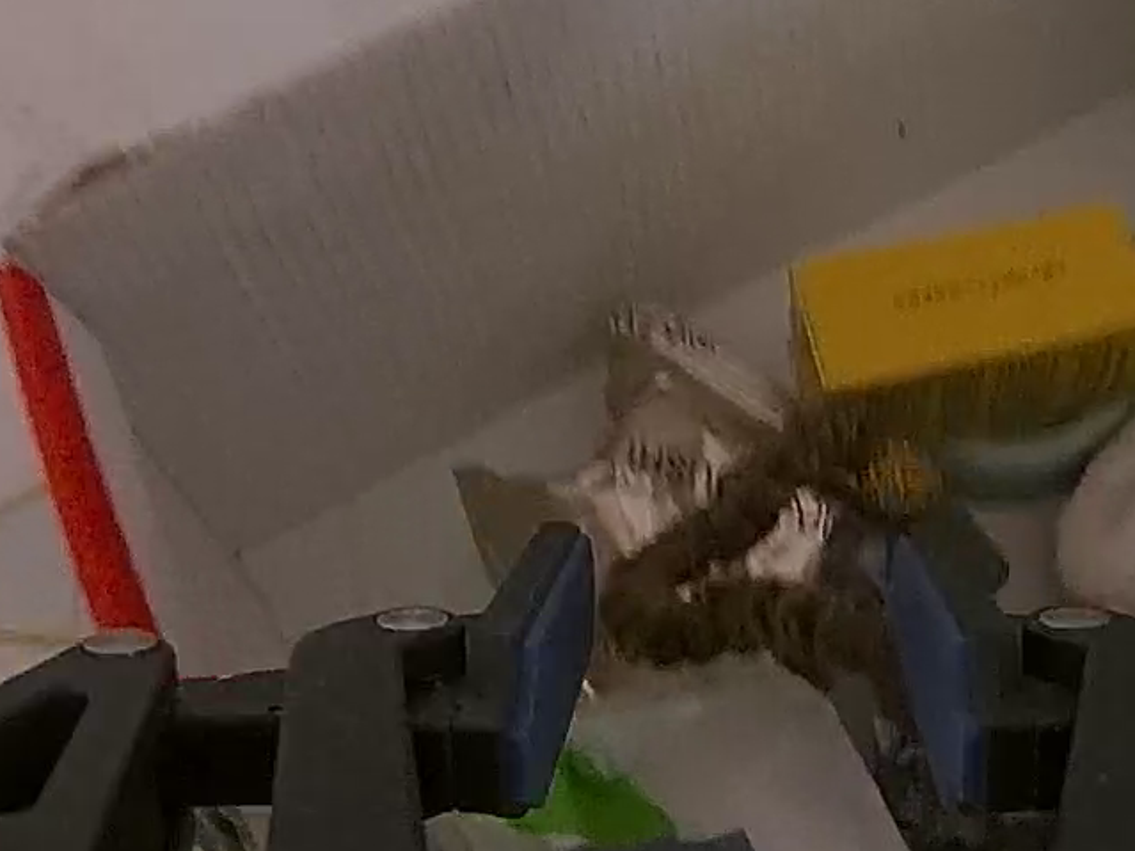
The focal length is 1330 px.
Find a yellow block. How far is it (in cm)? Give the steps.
Position in the image: (1025, 326)
Edges: (962, 233), (999, 434)
Size in pixels = sqrt((999 - 962)**2 + (434 - 233)**2) = 204 px
Physical size ~ 4.1 cm
Depth = focal length * physical size / size in pixels = 1330 * 4.1 / 204 = 26.7 cm
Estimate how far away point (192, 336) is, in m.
0.227
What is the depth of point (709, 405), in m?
0.255
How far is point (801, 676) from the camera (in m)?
0.203
